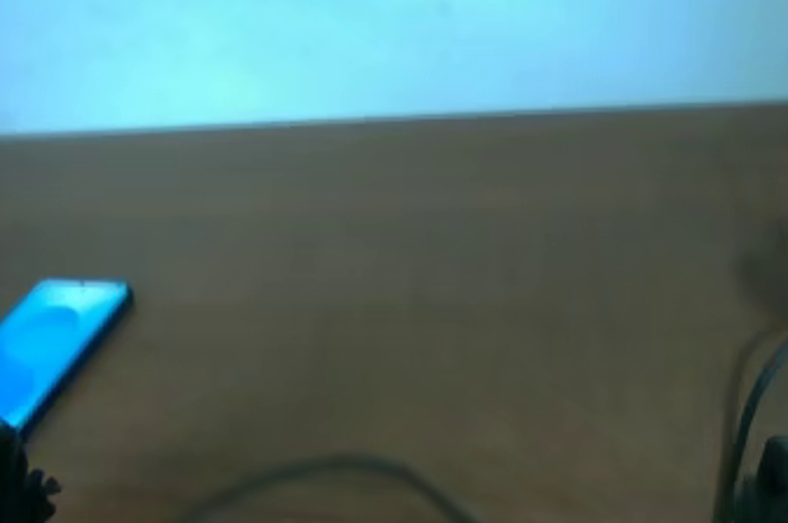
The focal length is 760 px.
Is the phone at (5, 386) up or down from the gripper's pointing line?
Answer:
down
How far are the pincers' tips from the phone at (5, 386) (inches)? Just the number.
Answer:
16.1
